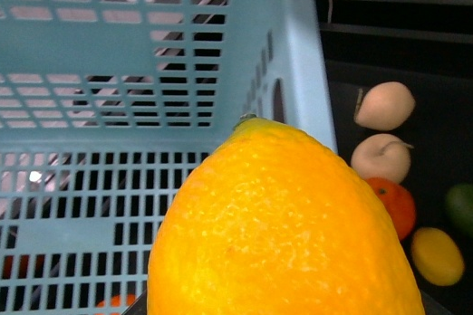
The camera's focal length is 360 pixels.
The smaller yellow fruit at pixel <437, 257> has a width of 57mm.
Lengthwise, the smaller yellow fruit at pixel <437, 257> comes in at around 83mm.
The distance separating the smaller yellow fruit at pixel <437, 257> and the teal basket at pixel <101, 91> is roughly 430mm.
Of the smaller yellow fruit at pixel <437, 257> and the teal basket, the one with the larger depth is the smaller yellow fruit.
